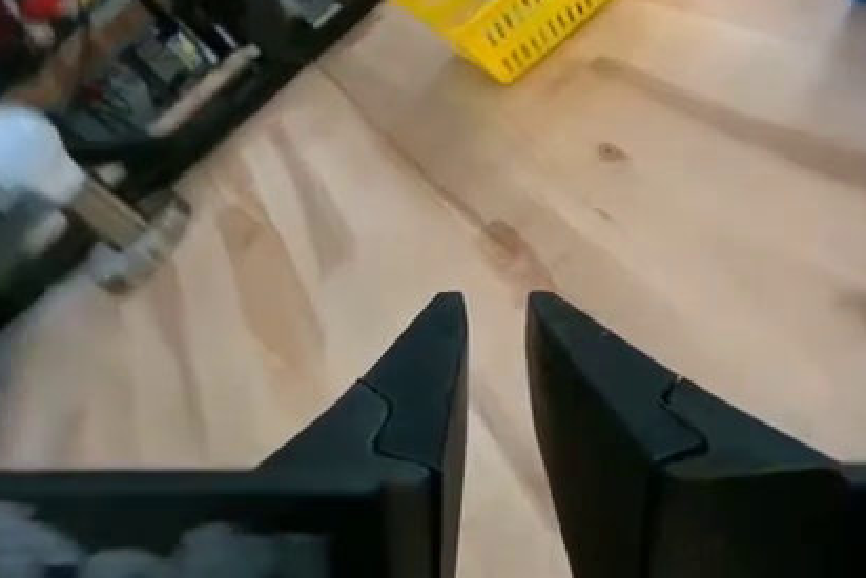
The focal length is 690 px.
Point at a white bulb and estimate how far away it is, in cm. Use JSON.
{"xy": [19, 156], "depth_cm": 49.0}
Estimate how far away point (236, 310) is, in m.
0.435
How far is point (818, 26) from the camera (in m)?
0.314
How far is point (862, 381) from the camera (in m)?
0.210
